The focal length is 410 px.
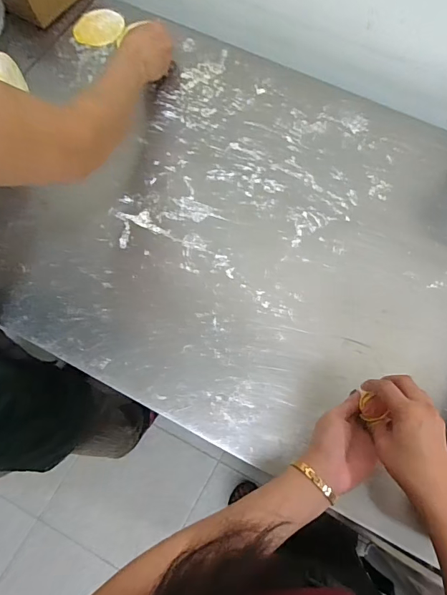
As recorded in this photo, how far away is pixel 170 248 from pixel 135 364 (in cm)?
17.9

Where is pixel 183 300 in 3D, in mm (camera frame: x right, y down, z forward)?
(-53, 7, 601)

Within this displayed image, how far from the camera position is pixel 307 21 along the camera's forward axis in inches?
27.12

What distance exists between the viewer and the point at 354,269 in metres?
0.590

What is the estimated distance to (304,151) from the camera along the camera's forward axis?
67.5 cm

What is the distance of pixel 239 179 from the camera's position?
26.40 inches

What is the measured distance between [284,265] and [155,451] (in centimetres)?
90.9

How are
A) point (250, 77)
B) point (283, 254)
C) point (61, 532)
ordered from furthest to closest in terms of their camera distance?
point (61, 532)
point (250, 77)
point (283, 254)

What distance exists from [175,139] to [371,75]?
1.092ft

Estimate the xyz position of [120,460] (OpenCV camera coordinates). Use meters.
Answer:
(-0.310, 0.507, 1.281)

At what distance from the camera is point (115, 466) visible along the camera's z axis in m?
1.275

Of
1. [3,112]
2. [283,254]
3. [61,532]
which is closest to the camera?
[3,112]

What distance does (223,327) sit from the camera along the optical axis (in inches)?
22.81

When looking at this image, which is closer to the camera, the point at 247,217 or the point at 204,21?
the point at 247,217

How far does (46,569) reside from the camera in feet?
3.916

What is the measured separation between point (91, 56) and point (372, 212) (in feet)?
1.823

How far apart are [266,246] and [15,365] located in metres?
0.397

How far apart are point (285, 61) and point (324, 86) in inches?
3.09

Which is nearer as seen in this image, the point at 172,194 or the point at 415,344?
the point at 415,344

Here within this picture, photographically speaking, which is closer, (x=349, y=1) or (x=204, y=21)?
(x=349, y=1)

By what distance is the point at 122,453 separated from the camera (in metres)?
1.151

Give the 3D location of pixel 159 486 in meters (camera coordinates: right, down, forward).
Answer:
(-0.194, 0.588, 1.263)

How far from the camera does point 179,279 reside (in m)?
0.615
